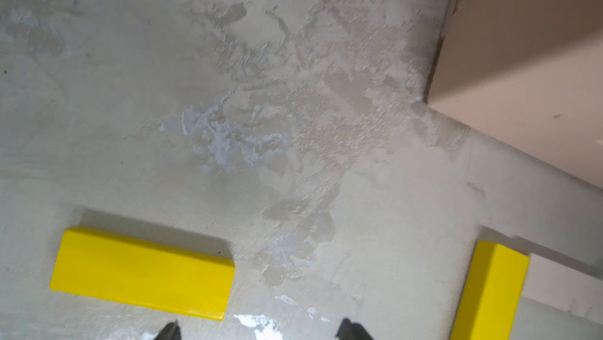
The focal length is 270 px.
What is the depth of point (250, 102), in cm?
17.3
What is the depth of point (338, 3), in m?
0.19
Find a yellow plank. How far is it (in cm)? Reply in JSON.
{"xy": [107, 266], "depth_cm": 14.3}
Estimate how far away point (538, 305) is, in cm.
20.5
